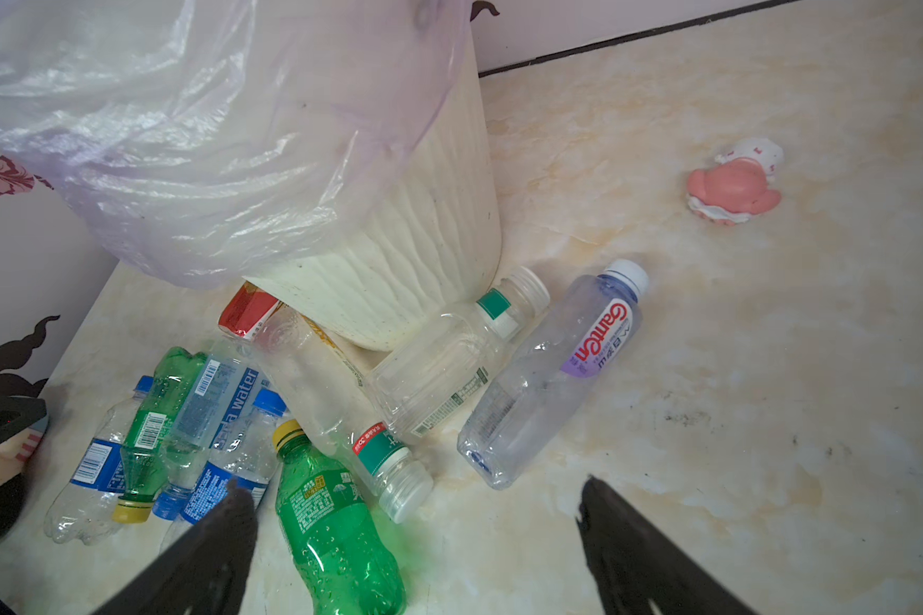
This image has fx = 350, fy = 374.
(1) Along the approach direction, how far must the gripper still advance to reach the pink toy @ (731, 193)? Report lengths in cm. Tell me briefly.
Solution: About 22.3 centimeters along the axis.
(2) Give the lateral move that would center the gripper on the green bottle @ (345, 564). Report lengths in cm. Tell me briefly.
Solution: Maybe 5.2 centimeters to the left.
(3) Estimate the distance between the fingertips and the blue label @ (100, 470). Report lengths in cm. Tell me briefly.
Solution: It's 44.1 centimeters.
(4) Is the gripper more to the left than the pink toy @ (731, 193) is?
Solution: yes
(5) find the forward offset of the green bottle @ (345, 564) from the fingertips along the gripper's pointing direction
Report lengths in cm. Tell me briefly.
Solution: 7.9 centimeters or so.
(6) wrist cam says up or down from the gripper's centerline for the pink toy @ (731, 193)? Tell me briefly.
Solution: Looks like up.
